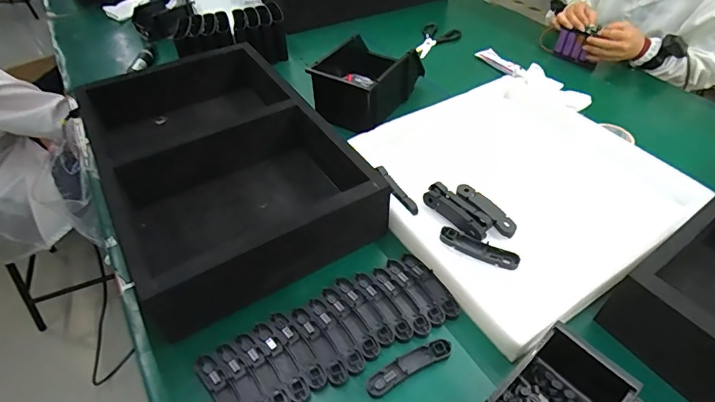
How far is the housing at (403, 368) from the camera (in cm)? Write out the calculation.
Opposite edges: (366, 390), (449, 342)
Actual size ~ 12.5 cm
Size in pixels = sqrt((449 - 366)**2 + (390 - 342)**2) = 96 px
Focal length ~ 430 px
Distance from the camera = focal length * actual size / size in pixels = 430 * 12.5 / 96 = 56.0 cm
